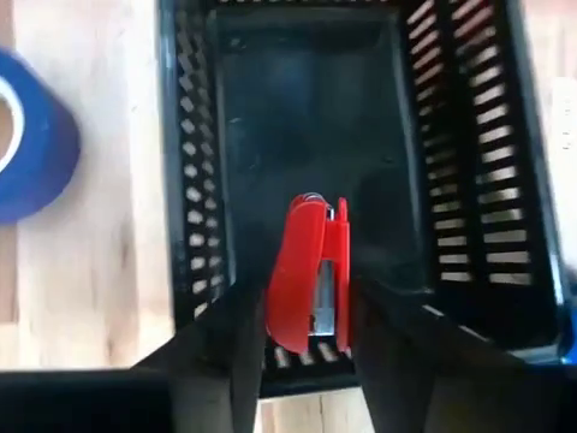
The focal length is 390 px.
If the black basket @ <356, 100> were moved to the right, would it end up farther from the gripper? -> yep
Tell me the move, in the camera's own directions (left/right, up/down, forward/back), that brings the deep blue tape roll @ <22, 185> to where the black basket @ <356, 100> is. [centimeters] -> 11.8 centimeters right; 3.8 centimeters up; 3.5 centimeters forward
